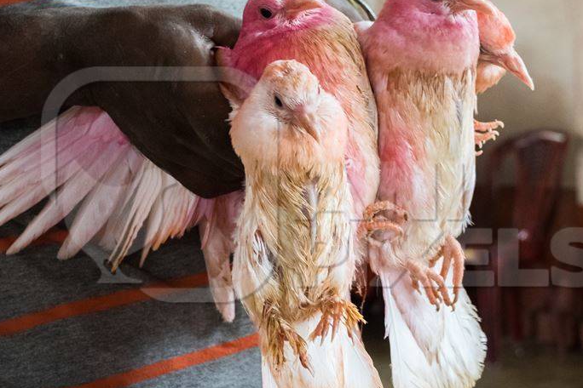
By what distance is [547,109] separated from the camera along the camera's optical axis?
3.76m

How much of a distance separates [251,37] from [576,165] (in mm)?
3271

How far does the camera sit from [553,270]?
2657mm

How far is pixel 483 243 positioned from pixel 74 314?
2.88m

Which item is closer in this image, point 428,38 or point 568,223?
point 428,38

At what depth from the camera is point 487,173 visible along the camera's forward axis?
12.6 feet

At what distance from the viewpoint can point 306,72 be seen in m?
0.49

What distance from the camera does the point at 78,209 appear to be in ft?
2.22

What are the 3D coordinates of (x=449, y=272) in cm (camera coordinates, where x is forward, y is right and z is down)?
(59, 12, 6)

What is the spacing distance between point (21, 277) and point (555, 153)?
327cm

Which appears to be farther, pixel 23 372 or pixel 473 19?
pixel 23 372

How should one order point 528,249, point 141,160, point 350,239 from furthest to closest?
point 528,249 → point 141,160 → point 350,239

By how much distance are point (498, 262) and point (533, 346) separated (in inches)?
43.7

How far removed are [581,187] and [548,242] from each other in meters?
0.34

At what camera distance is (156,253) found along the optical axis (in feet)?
2.40

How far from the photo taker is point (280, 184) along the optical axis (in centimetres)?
50

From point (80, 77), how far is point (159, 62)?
8 cm

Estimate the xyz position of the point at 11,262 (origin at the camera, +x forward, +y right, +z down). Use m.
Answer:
(0.70, -0.25, 0.06)

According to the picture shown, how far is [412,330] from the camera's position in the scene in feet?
1.96

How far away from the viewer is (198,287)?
743 mm

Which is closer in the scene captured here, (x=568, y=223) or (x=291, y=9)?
(x=291, y=9)

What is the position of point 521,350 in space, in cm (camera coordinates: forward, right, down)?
(366, 110, 75)

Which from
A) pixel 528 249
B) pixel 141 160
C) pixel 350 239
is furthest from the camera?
pixel 528 249
